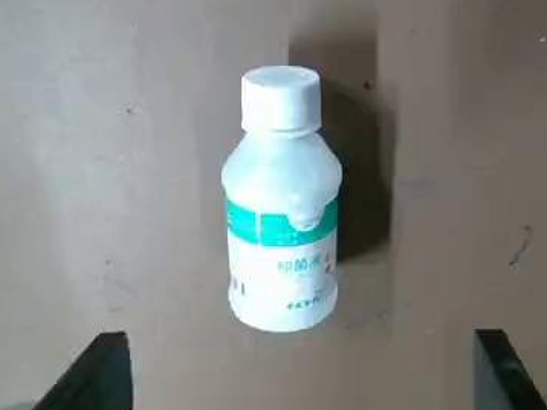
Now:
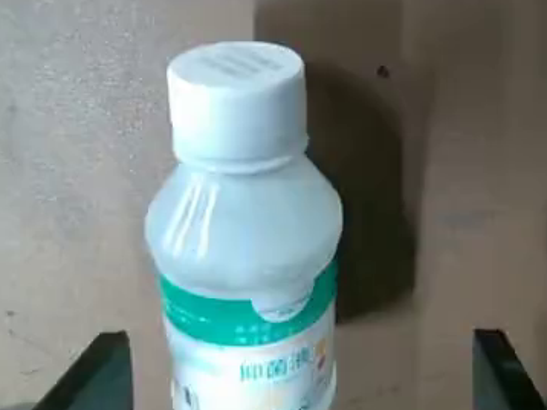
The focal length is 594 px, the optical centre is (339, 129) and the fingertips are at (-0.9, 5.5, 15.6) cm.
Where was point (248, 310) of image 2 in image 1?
[285, 222]
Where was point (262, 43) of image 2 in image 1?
[293, 66]
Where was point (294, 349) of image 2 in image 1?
[311, 253]
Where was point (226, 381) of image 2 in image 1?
[269, 272]
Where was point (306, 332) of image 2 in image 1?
[319, 242]
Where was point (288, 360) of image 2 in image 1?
[307, 260]
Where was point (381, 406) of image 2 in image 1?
[368, 329]
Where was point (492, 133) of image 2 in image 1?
[437, 126]
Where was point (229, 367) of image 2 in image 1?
[272, 262]
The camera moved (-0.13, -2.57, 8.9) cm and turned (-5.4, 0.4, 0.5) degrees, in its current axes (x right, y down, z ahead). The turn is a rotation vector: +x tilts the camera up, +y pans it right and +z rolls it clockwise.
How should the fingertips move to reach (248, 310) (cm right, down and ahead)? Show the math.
Match in image 1: (285, 222)
Lens distortion: small
With the camera's turn undone = (285, 222) rotated by (5.4, -0.4, -0.5) degrees = (282, 166)
Parallax in y = 166 - 310 = -144 px
Pixels from centre = 166 - 129 = 37 px
Depth = (focal length * move down - pixels from centre * move ahead) / parallax = (594 * (-2.57) - 37 * 8.9) / (-144) = (-1526.58 - 329.3) / (-144) = -1855.88 / (-144) = 12.9 cm
Right of the camera = (x - centre x) * depth / focal length = (248 - 339) * 12.9 / 594 = -2.0 cm
Down from the camera = (y - centre y) * depth / focal length = (310 - 129) * 12.9 / 594 = 3.9 cm
From the fingertips = (right, down, depth) - fingertips = (-2.0, 3.9, 12.9) - (-0.9, 5.5, 15.6) = (-1.1, -1.6, -2.7) cm
Is that point where the fingertips would close? no
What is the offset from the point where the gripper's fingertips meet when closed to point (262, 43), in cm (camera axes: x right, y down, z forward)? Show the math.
Match in image 1: (293, 66)
Lens distortion: small
With the camera's turn undone = (293, 66) rotated by (5.4, -0.4, -0.5) degrees = (287, 9)
Parallax in y = 9 - 43 = -34 px
Pixels from centre = 9 - 129 = -120 px
Depth = (focal length * move down - pixels from centre * move ahead) / parallax = (594 * (-2.57) - (-120) * 8.9) / (-34) = (-1526.58 - (-1068)) / (-34) = -458.58 / (-34) = 13.5 cm
Right of the camera = (x - centre x) * depth / focal length = (262 - 339) * 13.5 / 594 = -1.8 cm
Down from the camera = (y - centre y) * depth / focal length = (43 - 129) * 13.5 / 594 = -2.0 cm
From the fingertips = (right, down, depth) - fingertips = (-1.8, -2.0, 13.5) - (-0.9, 5.5, 15.6) = (-0.9, -7.5, -2.1) cm
Is that point where the fingertips would close? no
